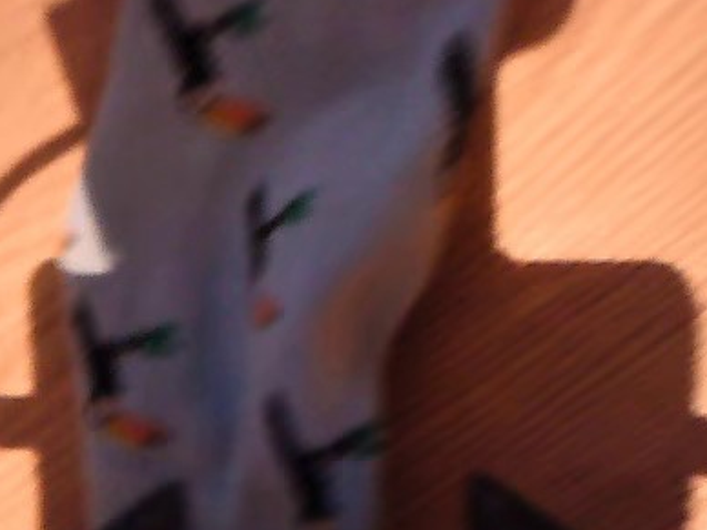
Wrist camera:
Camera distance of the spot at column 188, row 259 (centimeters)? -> Somewhere near 14.8 cm.
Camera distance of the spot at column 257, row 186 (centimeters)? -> Somewhere near 14.2 cm.
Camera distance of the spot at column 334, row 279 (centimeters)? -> Somewhere near 13.2 cm.
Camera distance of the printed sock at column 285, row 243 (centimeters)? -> Somewhere near 13.6 cm.
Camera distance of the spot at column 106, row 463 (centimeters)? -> Somewhere near 15.4 cm.
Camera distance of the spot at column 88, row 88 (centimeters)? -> Somewhere near 16.3 cm.
